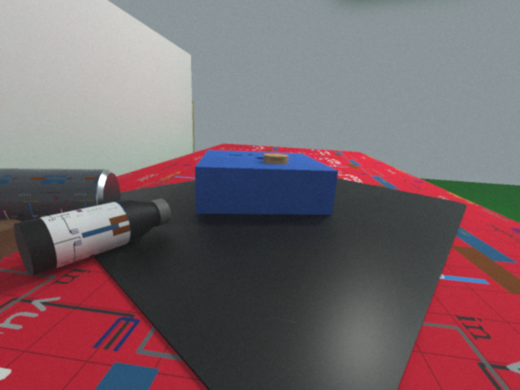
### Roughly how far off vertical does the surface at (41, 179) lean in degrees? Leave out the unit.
52

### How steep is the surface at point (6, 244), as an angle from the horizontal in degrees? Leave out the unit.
90

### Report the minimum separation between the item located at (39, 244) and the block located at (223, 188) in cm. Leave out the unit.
5.8

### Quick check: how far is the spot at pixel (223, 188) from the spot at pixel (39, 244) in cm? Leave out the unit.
20.2

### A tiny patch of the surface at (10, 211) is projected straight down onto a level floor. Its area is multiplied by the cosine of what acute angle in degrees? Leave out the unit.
81

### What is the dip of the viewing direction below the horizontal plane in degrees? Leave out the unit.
16

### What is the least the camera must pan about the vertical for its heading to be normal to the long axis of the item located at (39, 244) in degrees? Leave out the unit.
53

